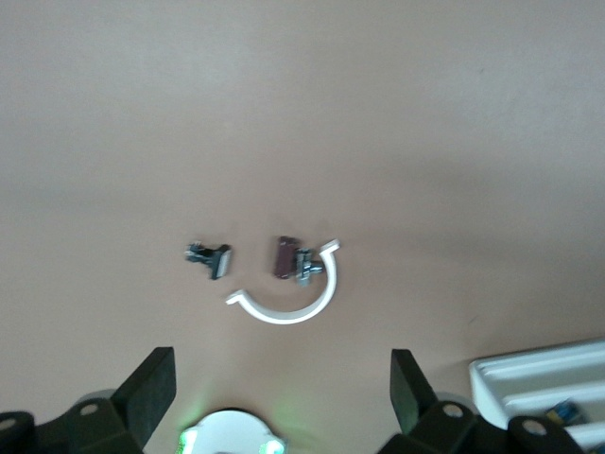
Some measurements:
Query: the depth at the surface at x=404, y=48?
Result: 475 mm
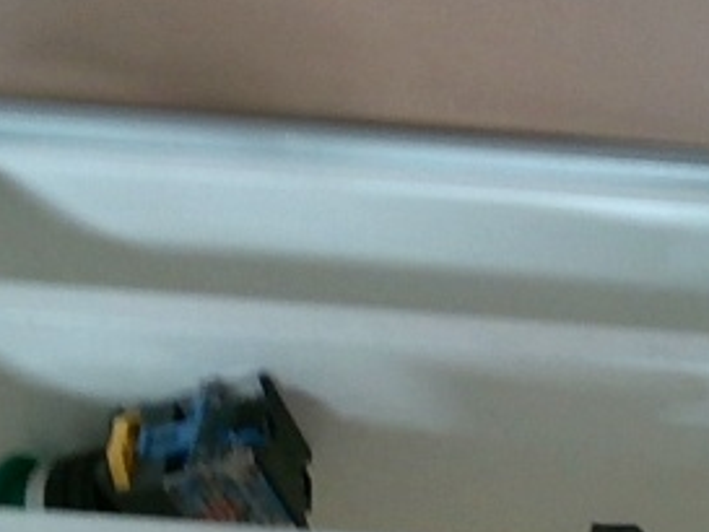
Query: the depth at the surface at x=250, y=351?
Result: 244 mm
